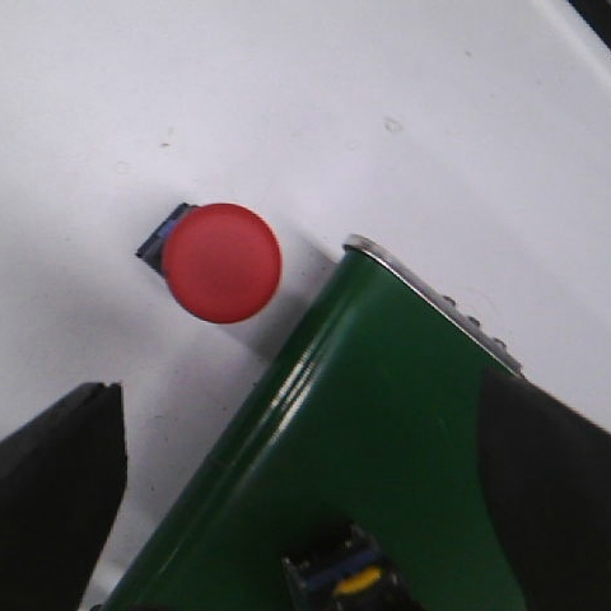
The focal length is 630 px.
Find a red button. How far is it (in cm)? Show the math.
Position in the image: (222, 251)
Endpoints: (180, 221), (264, 305)
Span in the image = sqrt((264 - 180)^2 + (305 - 221)^2) = 119 px
Real span ≈ 3.8 cm
Distance from the camera = focal length * real span / span in the image = 630 * 3.8 / 119 = 20.1 cm
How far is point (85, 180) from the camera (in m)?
0.253
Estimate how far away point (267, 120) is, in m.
0.277
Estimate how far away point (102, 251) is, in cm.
25.6
